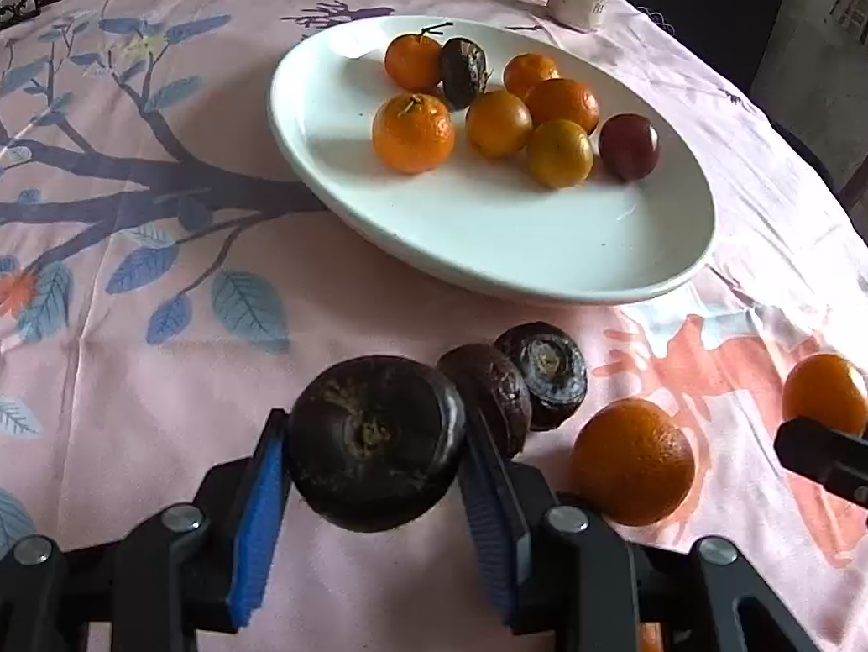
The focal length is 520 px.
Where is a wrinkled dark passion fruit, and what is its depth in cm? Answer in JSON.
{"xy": [374, 433], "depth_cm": 10.0}
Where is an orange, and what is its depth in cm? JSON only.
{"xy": [631, 455], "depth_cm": 14.0}
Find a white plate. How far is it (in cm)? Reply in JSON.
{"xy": [473, 220], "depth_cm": 23.9}
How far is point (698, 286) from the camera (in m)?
0.242
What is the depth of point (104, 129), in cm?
26.5
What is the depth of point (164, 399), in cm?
17.0
